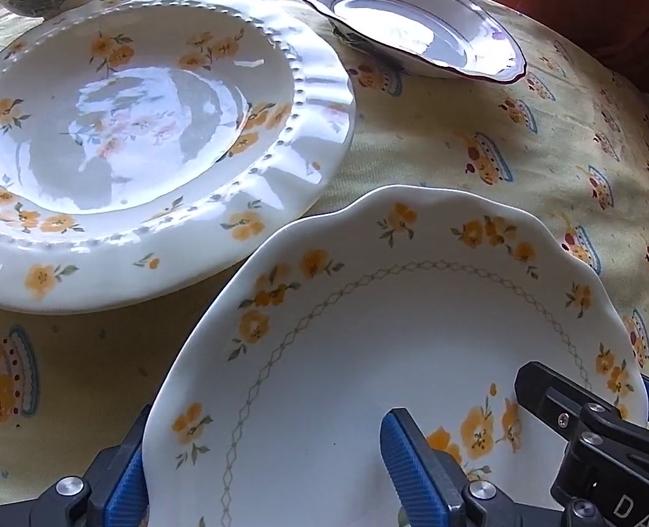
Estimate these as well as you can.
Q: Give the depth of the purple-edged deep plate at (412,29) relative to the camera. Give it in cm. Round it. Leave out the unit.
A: 25
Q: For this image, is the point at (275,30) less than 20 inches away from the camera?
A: Yes
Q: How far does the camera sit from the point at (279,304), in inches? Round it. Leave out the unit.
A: 4
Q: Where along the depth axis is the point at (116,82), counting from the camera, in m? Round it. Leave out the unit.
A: 0.16
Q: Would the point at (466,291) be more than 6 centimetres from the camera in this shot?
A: Yes
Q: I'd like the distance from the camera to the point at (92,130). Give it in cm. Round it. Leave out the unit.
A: 15
